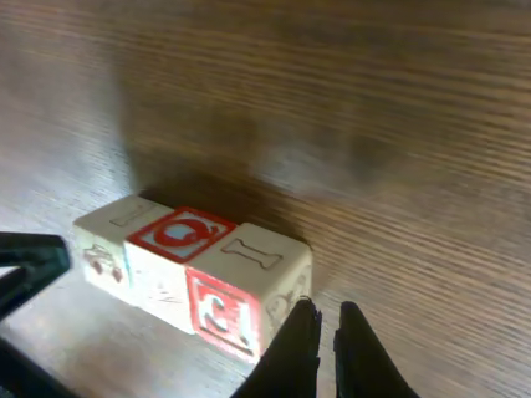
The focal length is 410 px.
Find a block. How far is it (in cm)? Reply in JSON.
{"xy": [108, 224], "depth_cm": 15.4}
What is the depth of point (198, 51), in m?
0.135
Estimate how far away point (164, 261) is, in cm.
13.2
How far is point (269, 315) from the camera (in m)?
0.124
